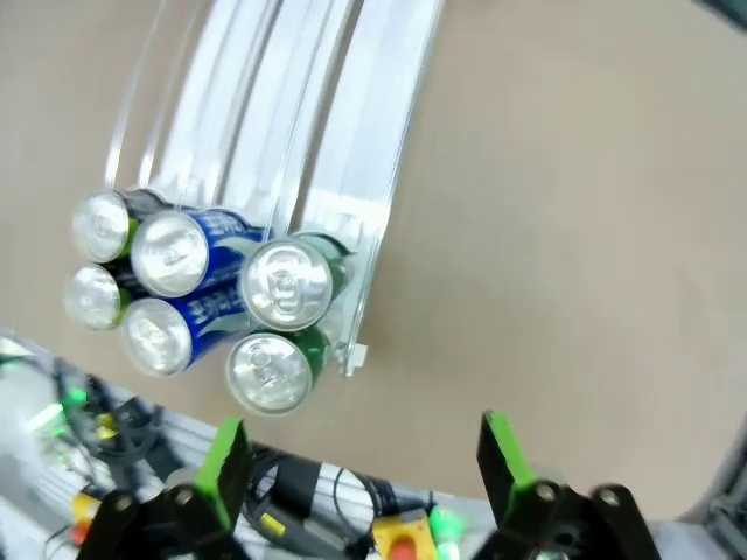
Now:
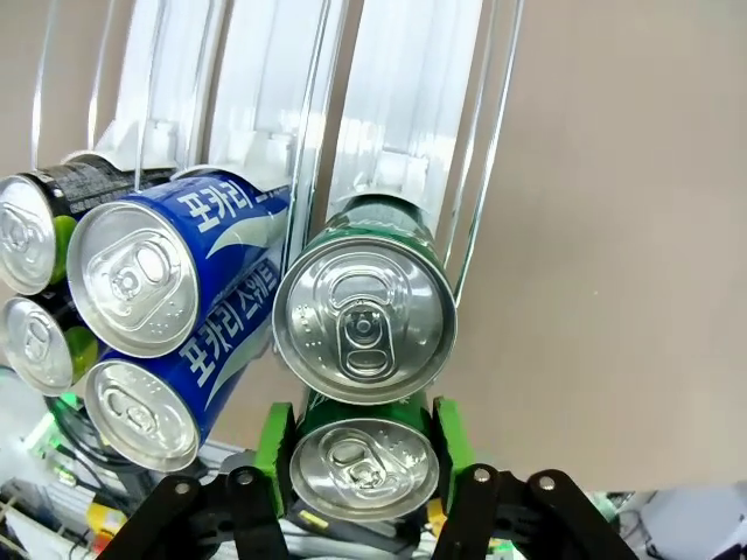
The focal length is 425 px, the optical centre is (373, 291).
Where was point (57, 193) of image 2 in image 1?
[132, 205]
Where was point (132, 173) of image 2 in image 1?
[172, 207]
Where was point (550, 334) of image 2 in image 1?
[453, 354]
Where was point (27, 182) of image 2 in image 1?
[115, 195]
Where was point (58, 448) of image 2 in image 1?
[60, 435]
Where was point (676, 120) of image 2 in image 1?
[559, 193]
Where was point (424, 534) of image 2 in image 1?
[370, 555]
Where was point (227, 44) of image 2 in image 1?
[241, 132]
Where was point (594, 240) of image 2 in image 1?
[486, 283]
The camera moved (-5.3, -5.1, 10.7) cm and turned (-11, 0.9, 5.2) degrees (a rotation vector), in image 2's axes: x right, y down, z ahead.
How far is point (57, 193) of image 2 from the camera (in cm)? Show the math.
In image 1: (132, 205)
Lens distortion: too large to triangulate
Depth by eye ≈ 13.3 cm
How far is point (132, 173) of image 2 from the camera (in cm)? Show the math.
In image 1: (172, 207)
Lens distortion: too large to triangulate
Depth by eye ≈ 18.6 cm
